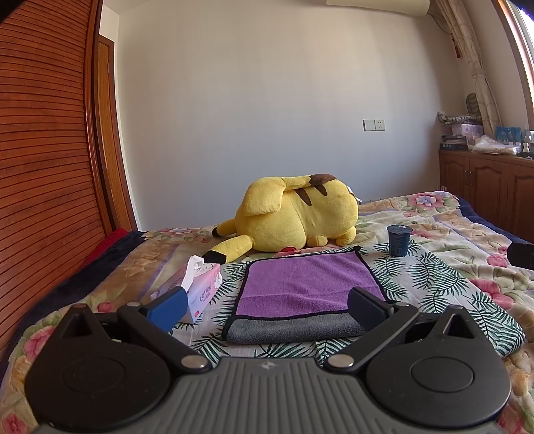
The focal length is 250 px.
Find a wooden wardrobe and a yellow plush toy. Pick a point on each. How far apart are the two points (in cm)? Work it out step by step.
Wooden wardrobe: pixel (73, 213), depth ~ 63.8 cm
Yellow plush toy: pixel (280, 213), depth ~ 73.2 cm
Offset across the image ~ 68.8 cm
Depth offset = 73.2 - 63.8 = 9.4 cm
Distance = sqrt(offset across the image**2 + depth offset**2) = sqrt(68.8**2 + 9.4**2) = 69.4 cm
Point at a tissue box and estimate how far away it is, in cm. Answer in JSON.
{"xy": [201, 279], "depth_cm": 48.0}
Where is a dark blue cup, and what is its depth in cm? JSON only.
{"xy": [399, 232], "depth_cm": 55.6}
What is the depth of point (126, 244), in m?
0.83
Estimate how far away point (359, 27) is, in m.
1.34
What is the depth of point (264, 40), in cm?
142.6
